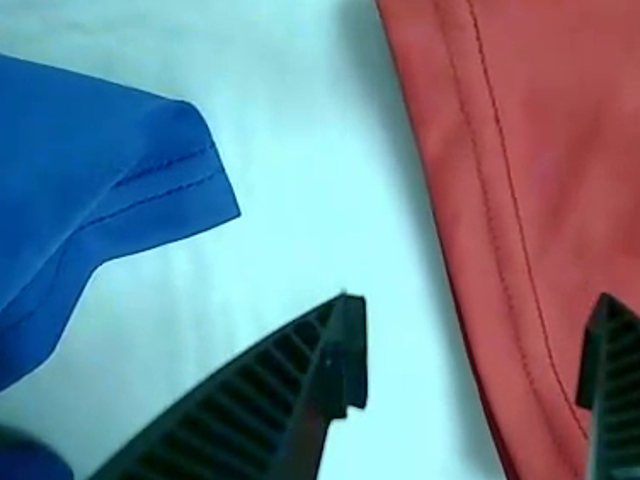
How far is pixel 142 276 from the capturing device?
20.1 cm

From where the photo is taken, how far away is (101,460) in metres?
0.226

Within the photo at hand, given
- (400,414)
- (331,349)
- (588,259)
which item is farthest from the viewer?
(400,414)

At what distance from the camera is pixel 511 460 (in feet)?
0.660

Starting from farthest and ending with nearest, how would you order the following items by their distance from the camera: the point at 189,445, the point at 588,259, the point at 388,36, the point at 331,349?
the point at 588,259
the point at 388,36
the point at 331,349
the point at 189,445

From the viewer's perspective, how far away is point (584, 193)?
0.586 feet

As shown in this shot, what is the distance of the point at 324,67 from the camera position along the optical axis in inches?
6.88

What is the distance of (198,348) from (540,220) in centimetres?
9.5

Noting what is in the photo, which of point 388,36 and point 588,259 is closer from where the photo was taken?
point 388,36

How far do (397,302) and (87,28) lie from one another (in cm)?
9.8

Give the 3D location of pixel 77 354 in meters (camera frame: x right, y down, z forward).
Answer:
(-0.063, 0.030, 0.213)

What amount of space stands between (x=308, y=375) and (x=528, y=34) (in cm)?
9.6

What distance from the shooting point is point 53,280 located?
18.5 cm

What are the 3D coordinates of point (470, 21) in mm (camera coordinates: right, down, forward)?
(32, -47, 161)

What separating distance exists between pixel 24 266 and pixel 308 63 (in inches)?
2.93

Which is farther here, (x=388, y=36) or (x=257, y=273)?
(x=257, y=273)

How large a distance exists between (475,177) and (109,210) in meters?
0.085

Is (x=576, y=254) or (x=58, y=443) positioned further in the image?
(x=58, y=443)

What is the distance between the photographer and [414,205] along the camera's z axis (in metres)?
0.186

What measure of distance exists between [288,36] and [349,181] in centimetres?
3.7

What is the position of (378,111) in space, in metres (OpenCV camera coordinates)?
(0.014, -0.030, 0.177)

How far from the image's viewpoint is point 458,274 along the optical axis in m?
0.184

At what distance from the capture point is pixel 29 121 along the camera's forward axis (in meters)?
0.162
